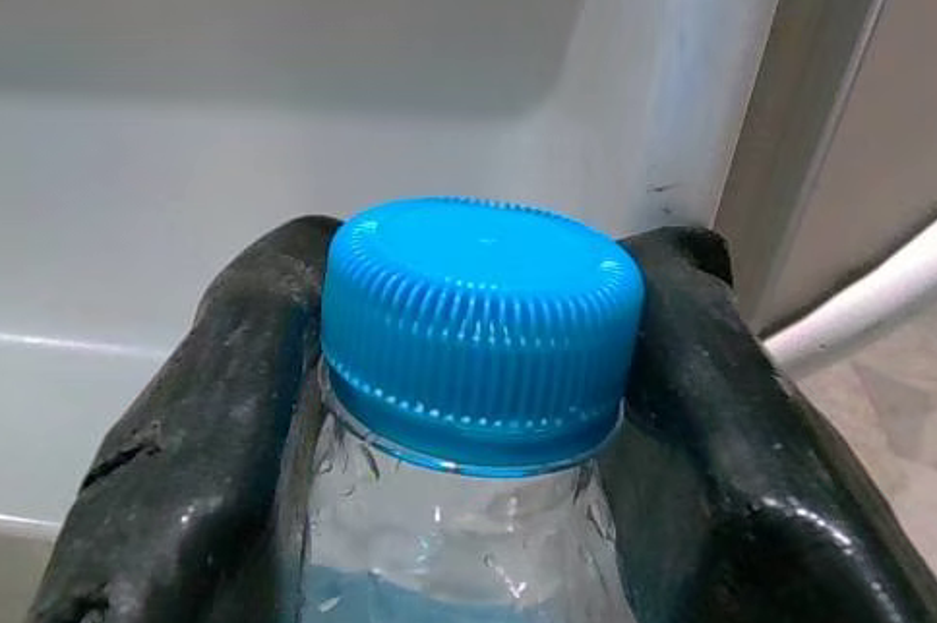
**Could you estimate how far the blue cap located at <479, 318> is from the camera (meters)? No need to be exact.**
~0.06 meters.

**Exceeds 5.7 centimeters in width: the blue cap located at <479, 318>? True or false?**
False.

